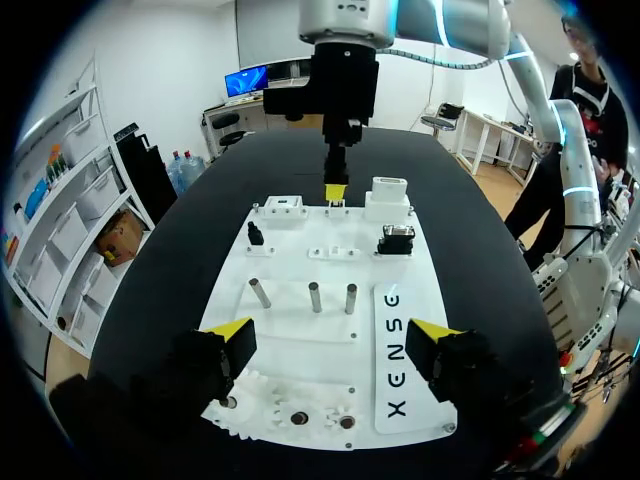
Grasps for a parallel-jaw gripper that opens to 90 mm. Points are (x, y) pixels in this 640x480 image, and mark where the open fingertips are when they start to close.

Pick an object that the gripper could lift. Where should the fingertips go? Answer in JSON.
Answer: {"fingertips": [[358, 247], [428, 250]]}

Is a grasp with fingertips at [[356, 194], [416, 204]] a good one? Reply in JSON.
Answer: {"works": true}

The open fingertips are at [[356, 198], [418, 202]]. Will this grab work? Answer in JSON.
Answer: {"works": true}

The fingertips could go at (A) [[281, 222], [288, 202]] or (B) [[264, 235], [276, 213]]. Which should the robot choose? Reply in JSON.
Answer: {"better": "A", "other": "finger_hits_object"}

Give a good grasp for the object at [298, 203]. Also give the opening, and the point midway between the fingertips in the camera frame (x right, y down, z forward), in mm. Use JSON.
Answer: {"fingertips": [[261, 211], [310, 211]], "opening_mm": 77, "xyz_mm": [-66, -49, 302]}

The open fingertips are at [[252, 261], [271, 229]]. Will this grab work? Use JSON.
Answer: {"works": true}

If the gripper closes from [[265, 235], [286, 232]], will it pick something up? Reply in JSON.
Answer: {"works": false, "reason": "finger_hits_object"}

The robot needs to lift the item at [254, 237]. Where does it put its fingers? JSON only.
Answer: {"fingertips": [[251, 253], [265, 235]]}

